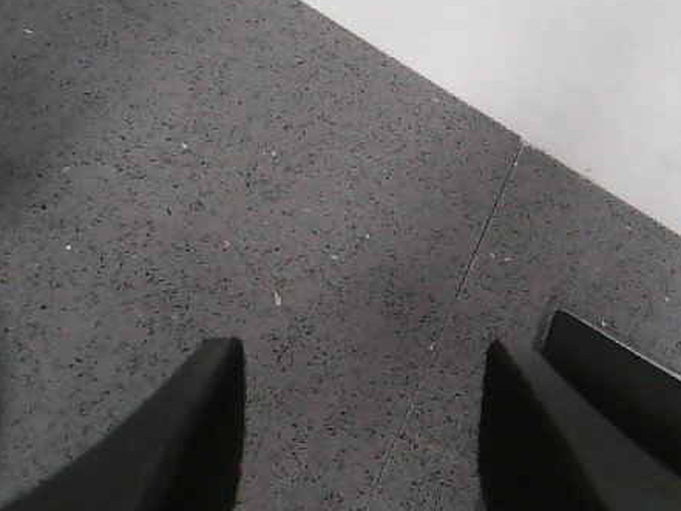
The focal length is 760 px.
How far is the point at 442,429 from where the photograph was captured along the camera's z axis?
42.4cm

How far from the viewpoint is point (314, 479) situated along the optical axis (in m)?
0.40

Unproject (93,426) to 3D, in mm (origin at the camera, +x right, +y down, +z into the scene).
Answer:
(-115, 80, 375)

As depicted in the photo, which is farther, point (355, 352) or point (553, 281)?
point (553, 281)

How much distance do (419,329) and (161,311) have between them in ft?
0.47

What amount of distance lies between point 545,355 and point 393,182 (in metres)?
0.14

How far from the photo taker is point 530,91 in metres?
0.48

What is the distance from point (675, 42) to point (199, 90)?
10.74 inches

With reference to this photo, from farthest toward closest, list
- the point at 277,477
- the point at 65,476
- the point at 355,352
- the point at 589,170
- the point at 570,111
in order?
the point at 589,170, the point at 570,111, the point at 355,352, the point at 277,477, the point at 65,476

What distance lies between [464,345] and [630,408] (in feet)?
0.35

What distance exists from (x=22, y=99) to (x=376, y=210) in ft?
0.69

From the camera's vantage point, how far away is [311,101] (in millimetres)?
485

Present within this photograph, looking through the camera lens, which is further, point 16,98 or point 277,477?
point 16,98

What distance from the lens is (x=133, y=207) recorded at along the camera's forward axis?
0.42 metres

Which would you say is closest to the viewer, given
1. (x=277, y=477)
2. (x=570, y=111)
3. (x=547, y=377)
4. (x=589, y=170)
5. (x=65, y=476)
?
(x=65, y=476)

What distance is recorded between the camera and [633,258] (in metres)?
0.50

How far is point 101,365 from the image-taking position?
0.39m

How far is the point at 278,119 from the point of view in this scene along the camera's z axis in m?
0.47

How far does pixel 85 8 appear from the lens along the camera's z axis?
1.531 ft

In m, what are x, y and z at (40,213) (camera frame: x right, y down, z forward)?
(-0.154, -0.022, 0.408)

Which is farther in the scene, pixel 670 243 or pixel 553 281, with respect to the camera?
pixel 670 243

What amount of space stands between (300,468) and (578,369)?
0.18 meters

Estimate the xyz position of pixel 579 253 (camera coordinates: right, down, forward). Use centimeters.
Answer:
(15.6, -0.1, 49.5)
